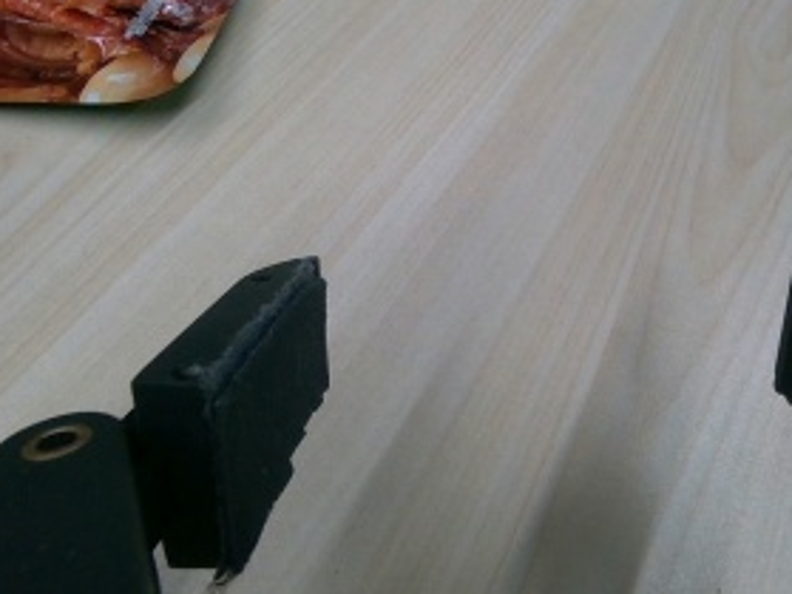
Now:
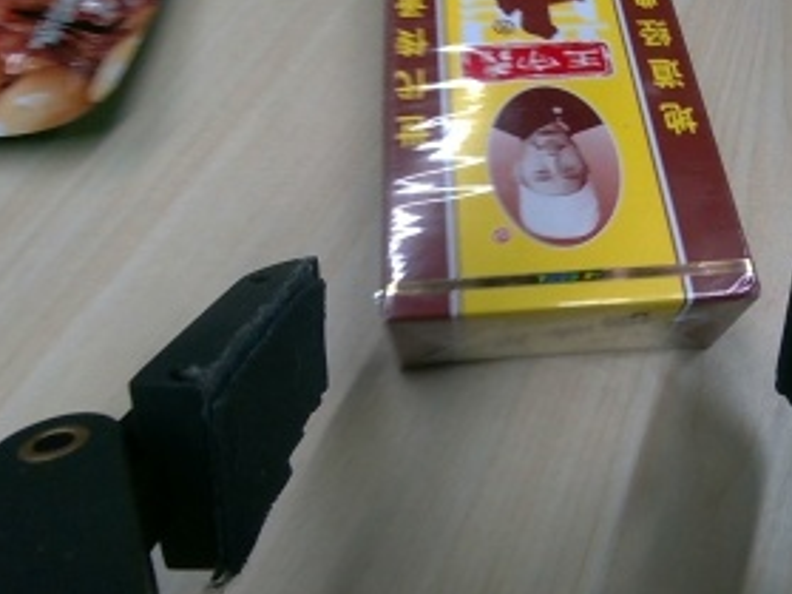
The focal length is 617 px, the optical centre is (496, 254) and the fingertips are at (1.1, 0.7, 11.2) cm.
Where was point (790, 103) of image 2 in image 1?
[733, 136]
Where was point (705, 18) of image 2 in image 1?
[670, 65]
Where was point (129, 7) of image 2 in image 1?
[203, 13]
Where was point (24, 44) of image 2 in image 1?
[118, 33]
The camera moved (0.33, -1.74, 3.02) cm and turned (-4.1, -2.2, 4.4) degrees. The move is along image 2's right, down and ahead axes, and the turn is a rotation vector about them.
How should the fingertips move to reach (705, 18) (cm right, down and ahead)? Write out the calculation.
In image 1: (670, 65)
Lens distortion: small
With the camera's turn undone = (670, 65) rotated by (4.1, 2.2, -4.4) degrees = (683, -1)
Parallax in x = 683 - 705 = -22 px
Pixels from centre = 683 - 496 = 187 px
Depth = (focal length * move right - pixels from centre * move ahead) / parallax = (617 * 0.33 - 187 * 3.02) / (-22) = (203.61 - 564.74) / (-22) = -361.13 / (-22) = 16.4 cm
Right of the camera = (x - centre x) * depth / focal length = (705 - 496) * 16.4 / 617 = 5.6 cm
Down from the camera = (y - centre y) * depth / focal length = (18 - 254) * 16.4 / 617 = -6.3 cm
Offset = (right, down, depth) - fingertips = (5.6, -6.3, 16.4) - (1.1, 0.7, 11.2) = (4.5, -7.0, 5.2) cm
Between the fingers? no
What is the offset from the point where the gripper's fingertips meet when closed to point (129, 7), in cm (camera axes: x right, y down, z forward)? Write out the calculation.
In image 1: (203, 13)
Lens distortion: small
With the camera's turn undone = (203, 13) rotated by (4.1, 2.2, -4.4) degrees = (204, -12)
Parallax in x = 204 - 129 = 75 px
Pixels from centre = 204 - 496 = -292 px
Depth = (focal length * move right - pixels from centre * move ahead) / parallax = (617 * 0.33 - (-292) * 3.02) / 75 = (203.61 - (-881.84)) / 75 = 1085.45 / 75 = 14.5 cm
Right of the camera = (x - centre x) * depth / focal length = (129 - 496) * 14.5 / 617 = -8.6 cm
Down from the camera = (y - centre y) * depth / focal length = (7 - 254) * 14.5 / 617 = -5.8 cm
Offset = (right, down, depth) - fingertips = (-8.6, -5.8, 14.5) - (1.1, 0.7, 11.2) = (-9.7, -6.5, 3.3) cm
Between the fingers? no
